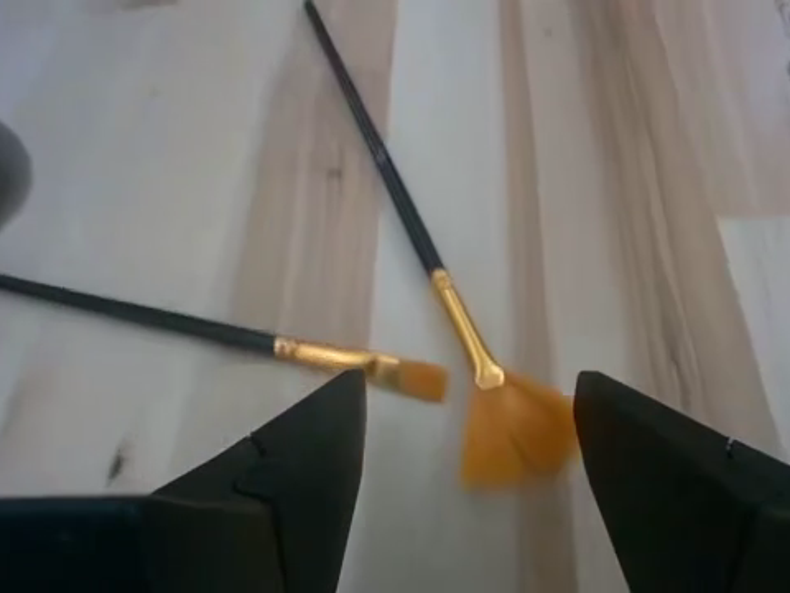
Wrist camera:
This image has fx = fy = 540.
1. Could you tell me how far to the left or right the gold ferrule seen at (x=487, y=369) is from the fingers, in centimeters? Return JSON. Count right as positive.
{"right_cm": 0.2}
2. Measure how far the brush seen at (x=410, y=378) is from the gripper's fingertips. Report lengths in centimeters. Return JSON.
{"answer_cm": 2.1}
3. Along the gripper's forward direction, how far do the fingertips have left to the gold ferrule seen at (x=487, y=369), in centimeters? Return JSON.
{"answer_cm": 1.3}
